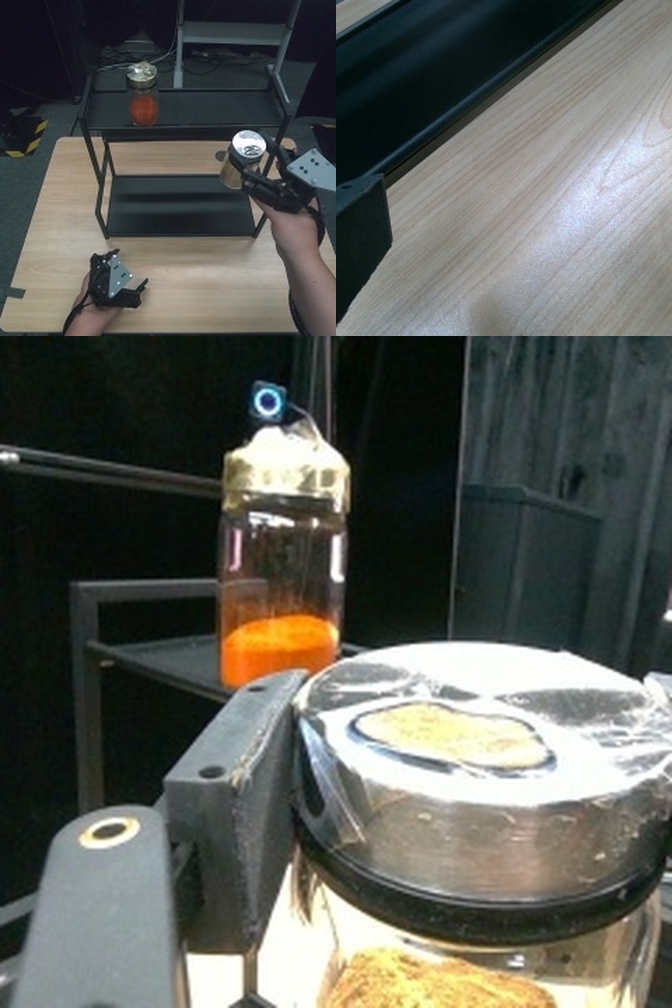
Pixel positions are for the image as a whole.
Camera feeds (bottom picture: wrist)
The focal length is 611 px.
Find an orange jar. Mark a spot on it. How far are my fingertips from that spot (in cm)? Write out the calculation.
Where the fingertips would meet: at (470, 707), depth ≈ 11.2 cm
Orange jar: at (281, 558), depth ≈ 26.2 cm
Ahead = object depth - fingertip depth = 26.2 - 11.2 = 15.0 cm
Right of the fingertips ≈ -6.9 cm
Down from the fingertips ≈ -5.5 cm
Straight-line distance = sqrt(ahead^2 + right^2 + down^2) = sqrt(15.0^2 + (-6.9)^2 + (-5.5)^2) = 17.4 cm
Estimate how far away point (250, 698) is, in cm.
9.4
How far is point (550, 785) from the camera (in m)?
0.074
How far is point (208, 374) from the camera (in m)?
1.269
